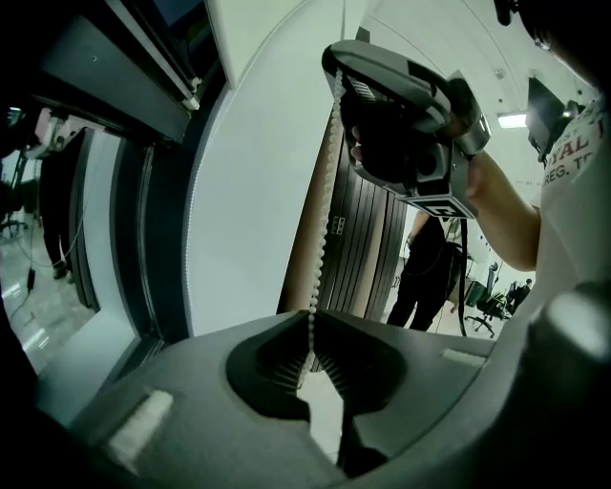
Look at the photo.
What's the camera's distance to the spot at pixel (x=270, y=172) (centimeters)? 28.3 centimeters
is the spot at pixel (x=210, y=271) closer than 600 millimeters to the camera yes
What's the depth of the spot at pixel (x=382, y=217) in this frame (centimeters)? 55.7 centimeters
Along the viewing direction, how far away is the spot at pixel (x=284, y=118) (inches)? 10.1 inches
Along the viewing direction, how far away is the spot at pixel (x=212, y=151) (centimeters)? 24.1 centimeters
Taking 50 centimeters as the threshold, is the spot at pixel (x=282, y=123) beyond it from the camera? no
